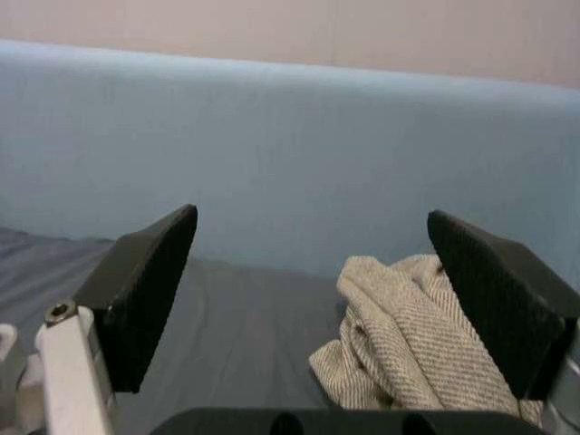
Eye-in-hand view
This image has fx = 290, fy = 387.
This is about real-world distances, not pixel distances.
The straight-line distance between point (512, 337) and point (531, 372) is 0.8 centimeters.
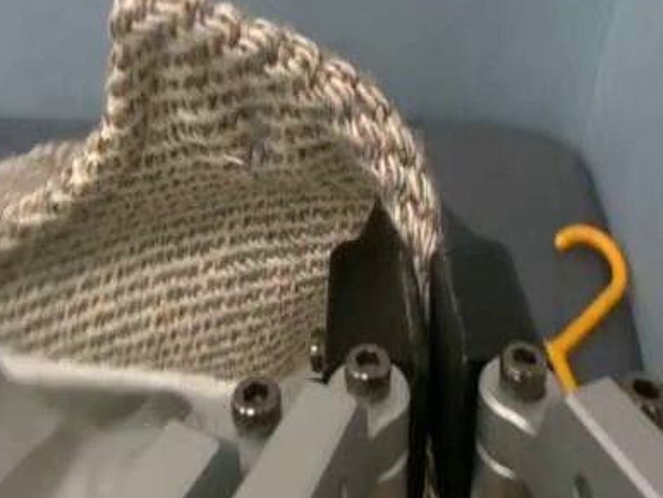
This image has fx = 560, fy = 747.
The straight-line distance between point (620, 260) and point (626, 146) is 7.0 centimeters.
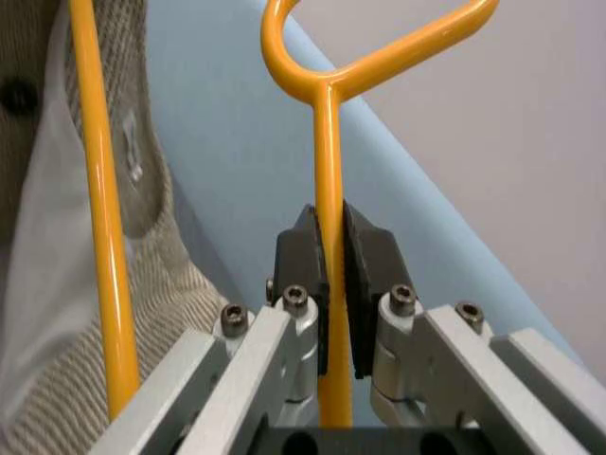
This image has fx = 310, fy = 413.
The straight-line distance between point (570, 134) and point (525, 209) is 11.5 centimeters.
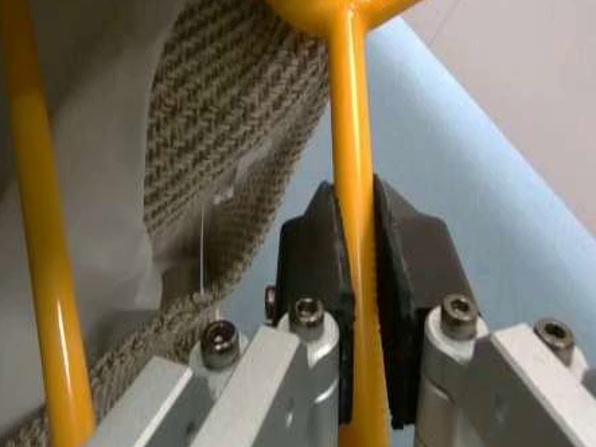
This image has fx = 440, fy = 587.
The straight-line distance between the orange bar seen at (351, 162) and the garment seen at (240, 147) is 6.2 centimeters.
